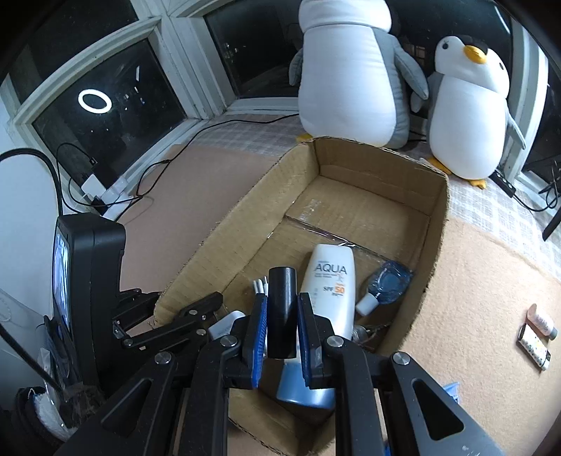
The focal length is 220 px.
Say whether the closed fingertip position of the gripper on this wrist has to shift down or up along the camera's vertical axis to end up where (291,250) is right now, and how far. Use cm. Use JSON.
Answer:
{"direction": "up", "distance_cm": 3.0}

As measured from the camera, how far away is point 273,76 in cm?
40.0

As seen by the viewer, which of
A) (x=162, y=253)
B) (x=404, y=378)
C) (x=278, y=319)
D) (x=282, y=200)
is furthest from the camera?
(x=162, y=253)

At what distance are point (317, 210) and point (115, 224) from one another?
0.203 meters

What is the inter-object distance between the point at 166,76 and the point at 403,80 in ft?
1.868

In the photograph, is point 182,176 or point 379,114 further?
point 182,176

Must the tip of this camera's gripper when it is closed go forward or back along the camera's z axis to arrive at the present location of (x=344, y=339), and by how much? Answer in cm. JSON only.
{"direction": "back", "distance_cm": 5.1}

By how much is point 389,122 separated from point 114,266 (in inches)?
12.48

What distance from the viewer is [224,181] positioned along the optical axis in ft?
1.073

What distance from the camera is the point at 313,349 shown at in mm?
75

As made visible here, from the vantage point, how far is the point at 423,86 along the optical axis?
0.175 metres

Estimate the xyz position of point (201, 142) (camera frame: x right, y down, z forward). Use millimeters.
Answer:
(-189, -238, 448)

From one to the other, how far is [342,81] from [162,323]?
0.329 m

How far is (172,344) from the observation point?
11.9cm

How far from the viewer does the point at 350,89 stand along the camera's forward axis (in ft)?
0.691

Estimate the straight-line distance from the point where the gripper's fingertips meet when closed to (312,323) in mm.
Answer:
40

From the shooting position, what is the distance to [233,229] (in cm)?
20.1

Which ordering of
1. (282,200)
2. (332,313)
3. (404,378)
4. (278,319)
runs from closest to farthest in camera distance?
(404,378)
(278,319)
(332,313)
(282,200)

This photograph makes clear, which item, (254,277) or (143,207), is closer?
(254,277)

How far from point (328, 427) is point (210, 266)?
172 millimetres

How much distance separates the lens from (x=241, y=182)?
0.315m

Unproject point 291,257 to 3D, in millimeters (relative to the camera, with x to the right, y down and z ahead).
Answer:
(10, 14, 221)

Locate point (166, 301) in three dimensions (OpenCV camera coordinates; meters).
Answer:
(-0.099, 0.049, 0.164)

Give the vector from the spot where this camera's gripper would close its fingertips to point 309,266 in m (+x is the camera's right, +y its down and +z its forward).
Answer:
(0.024, -0.016, 0.063)

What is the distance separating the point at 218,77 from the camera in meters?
0.432

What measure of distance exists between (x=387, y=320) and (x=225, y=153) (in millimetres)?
377

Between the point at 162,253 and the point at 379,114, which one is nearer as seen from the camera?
the point at 379,114
